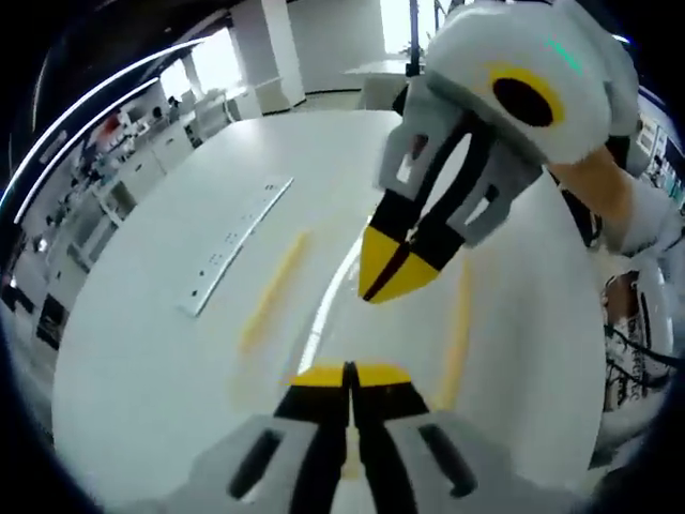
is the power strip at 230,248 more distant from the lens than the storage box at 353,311 yes
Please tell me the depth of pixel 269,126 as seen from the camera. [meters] around 0.660m
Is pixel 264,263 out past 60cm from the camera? no
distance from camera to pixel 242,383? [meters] around 0.191m
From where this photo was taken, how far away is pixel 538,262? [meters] around 0.233m
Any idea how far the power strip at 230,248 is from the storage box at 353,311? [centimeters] around 21.1cm
